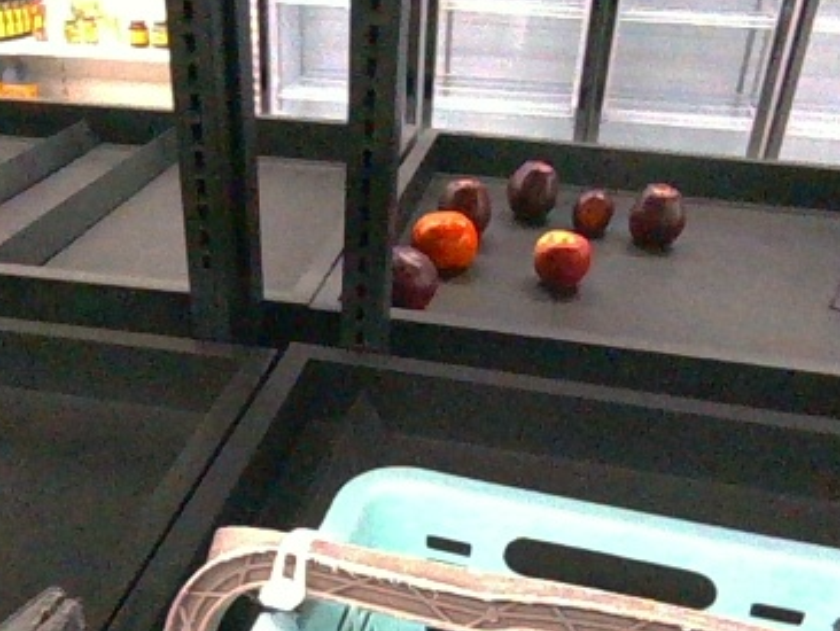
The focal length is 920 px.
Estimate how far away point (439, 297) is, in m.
1.168
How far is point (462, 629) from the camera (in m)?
0.255
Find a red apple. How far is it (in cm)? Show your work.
Location: (561, 253)
Edge pixels: (562, 230), (562, 292)
Apparent size = 292 - 230 = 62 px
Physical size ≈ 8.0 cm
Depth = focal length × physical size / apparent size = 920 × 8.0 / 62 = 118.7 cm
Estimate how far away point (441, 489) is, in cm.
48.5
